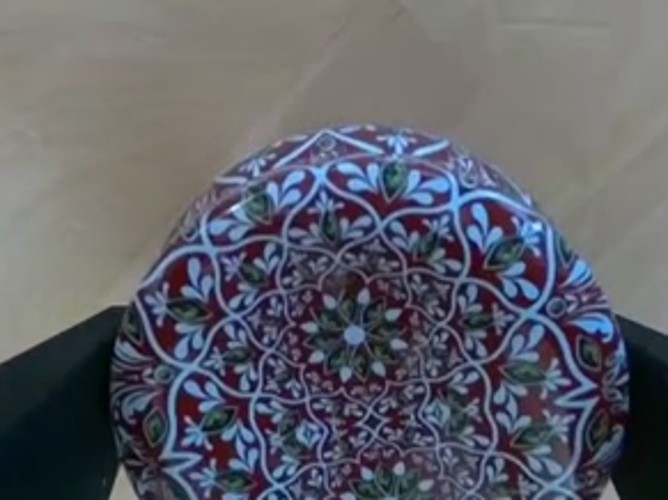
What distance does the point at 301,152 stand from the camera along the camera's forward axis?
0.278 ft

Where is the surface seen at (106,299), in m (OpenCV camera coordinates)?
(-0.039, 0.008, 0.126)

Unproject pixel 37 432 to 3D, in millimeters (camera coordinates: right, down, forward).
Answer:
(-30, 18, 73)

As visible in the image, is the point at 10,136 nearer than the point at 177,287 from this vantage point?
No

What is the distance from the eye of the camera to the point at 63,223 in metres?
0.12

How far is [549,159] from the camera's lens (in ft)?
0.39

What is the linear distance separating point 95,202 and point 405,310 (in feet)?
0.20

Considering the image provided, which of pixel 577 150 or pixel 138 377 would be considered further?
pixel 577 150

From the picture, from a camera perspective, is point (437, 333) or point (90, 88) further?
point (90, 88)

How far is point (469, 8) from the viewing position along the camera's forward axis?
110mm

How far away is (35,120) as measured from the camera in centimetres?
11.5

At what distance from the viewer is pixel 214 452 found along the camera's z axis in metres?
0.09

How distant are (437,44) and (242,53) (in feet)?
0.10

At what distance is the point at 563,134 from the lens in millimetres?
117

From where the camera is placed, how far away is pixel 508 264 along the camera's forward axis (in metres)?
0.08

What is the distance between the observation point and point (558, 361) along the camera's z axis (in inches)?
3.44

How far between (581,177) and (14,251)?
94mm

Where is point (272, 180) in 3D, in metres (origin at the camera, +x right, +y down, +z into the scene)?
(-0.007, -0.008, 0.082)

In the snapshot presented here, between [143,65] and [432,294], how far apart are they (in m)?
0.06

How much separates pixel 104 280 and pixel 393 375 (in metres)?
0.06

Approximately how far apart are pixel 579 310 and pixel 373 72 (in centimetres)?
4.9
